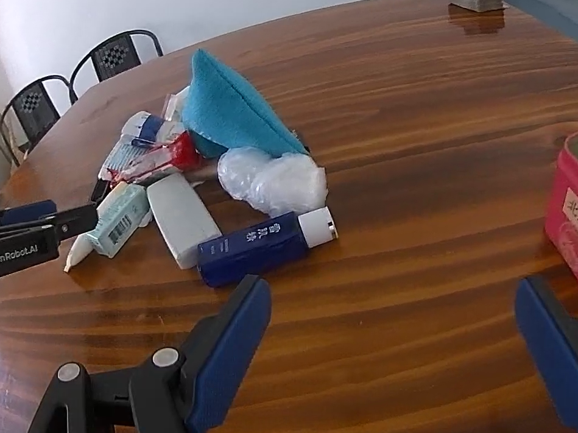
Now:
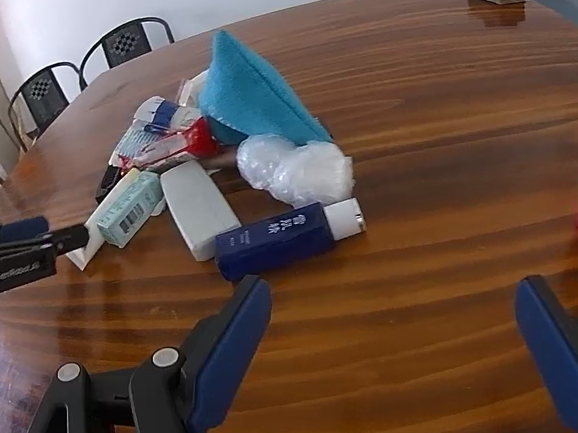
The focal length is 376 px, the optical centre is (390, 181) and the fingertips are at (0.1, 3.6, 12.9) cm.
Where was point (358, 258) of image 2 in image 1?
[332, 264]
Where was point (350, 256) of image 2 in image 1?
[324, 262]
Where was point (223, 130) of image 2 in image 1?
[205, 144]
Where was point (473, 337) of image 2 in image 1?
[438, 337]
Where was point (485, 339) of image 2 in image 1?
[447, 340]
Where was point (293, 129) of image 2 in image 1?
[269, 142]
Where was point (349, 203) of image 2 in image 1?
[322, 211]
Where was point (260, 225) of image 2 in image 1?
[239, 234]
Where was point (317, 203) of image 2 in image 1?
[291, 212]
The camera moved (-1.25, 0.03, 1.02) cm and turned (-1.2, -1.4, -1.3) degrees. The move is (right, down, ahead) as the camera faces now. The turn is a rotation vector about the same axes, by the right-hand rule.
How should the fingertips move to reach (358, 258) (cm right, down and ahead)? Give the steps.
In image 1: (332, 264)
Lens distortion: too large to triangulate
Depth by eye ≈ 20.6 cm
Right of the camera = (x - centre x) * depth / focal length = (358 - 390) * 20.6 / 376 = -1.8 cm
Down from the camera = (y - centre y) * depth / focal length = (258 - 181) * 20.6 / 376 = 4.2 cm
From the fingertips = (right, down, depth) - fingertips = (-1.8, 4.2, 20.6) - (0.1, 3.6, 12.9) = (-1.9, 0.6, 7.7) cm
Would closing now pinch that exact spot? no
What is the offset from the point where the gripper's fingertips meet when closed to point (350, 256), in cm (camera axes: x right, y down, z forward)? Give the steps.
In image 1: (324, 262)
Lens distortion: too large to triangulate
Depth by eye ≈ 20.8 cm
Right of the camera = (x - centre x) * depth / focal length = (350 - 390) * 20.8 / 376 = -2.2 cm
Down from the camera = (y - centre y) * depth / focal length = (256 - 181) * 20.8 / 376 = 4.1 cm
From the fingertips = (right, down, depth) - fingertips = (-2.2, 4.1, 20.8) - (0.1, 3.6, 12.9) = (-2.3, 0.5, 7.9) cm
Would closing now pinch that exact spot? no
